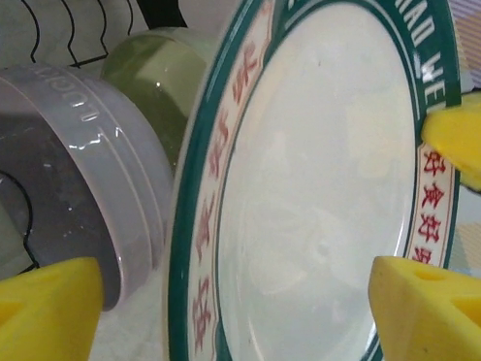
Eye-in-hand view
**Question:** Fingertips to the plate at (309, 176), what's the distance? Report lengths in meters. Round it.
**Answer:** Something like 0.06 m.

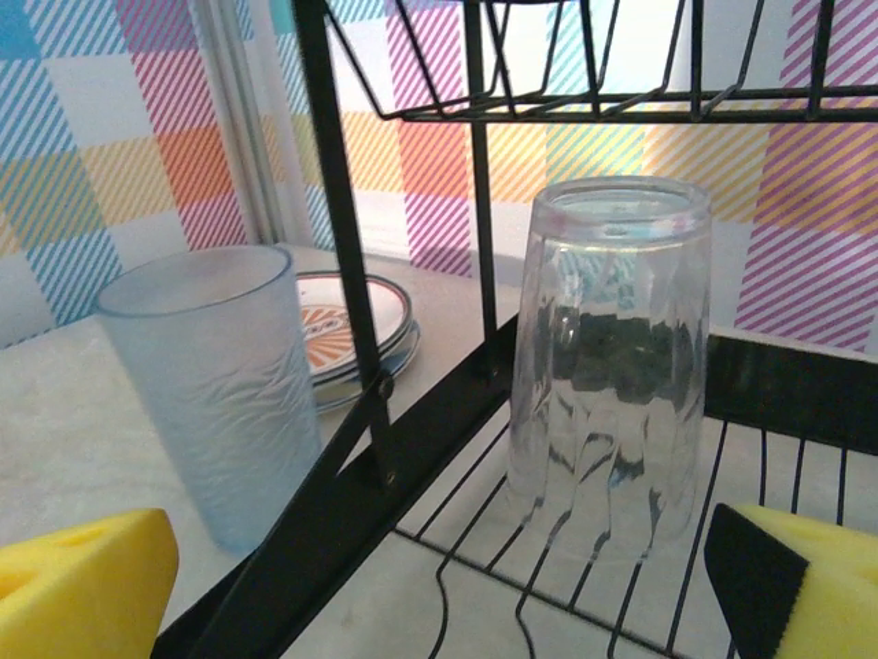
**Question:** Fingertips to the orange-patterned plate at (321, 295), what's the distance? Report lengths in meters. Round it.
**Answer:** Something like 0.42 m.

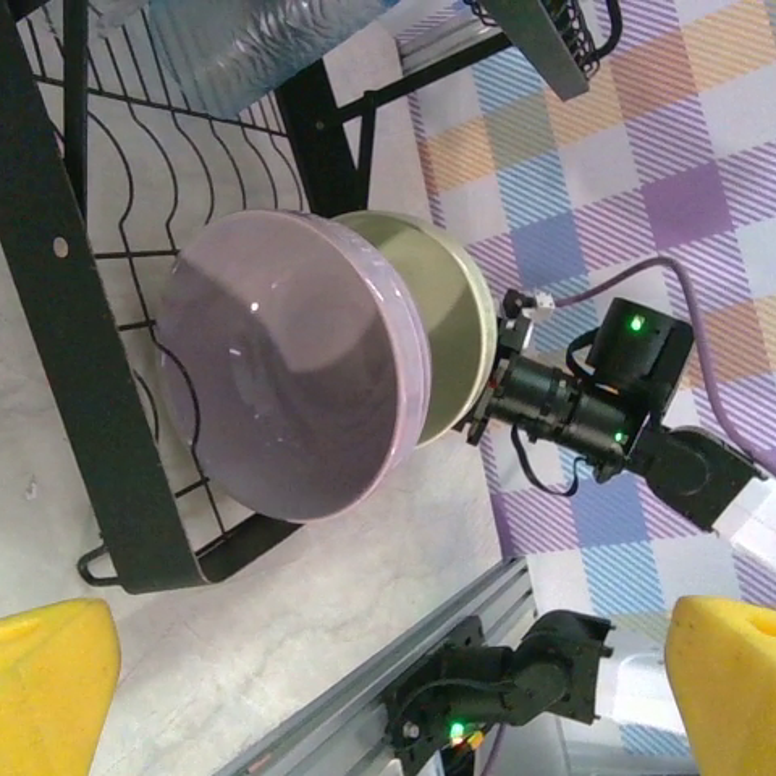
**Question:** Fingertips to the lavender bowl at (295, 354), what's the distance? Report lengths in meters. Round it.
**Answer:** Something like 0.27 m.

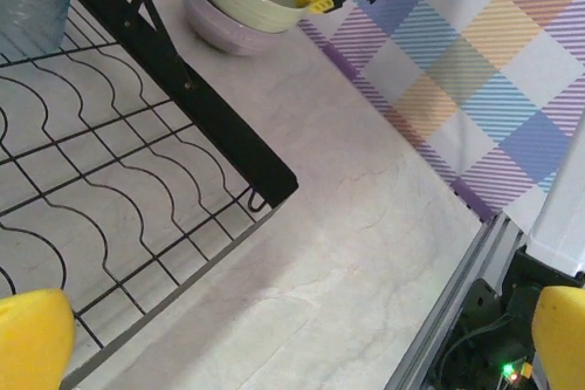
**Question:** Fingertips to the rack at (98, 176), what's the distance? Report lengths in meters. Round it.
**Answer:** Something like 0.34 m.

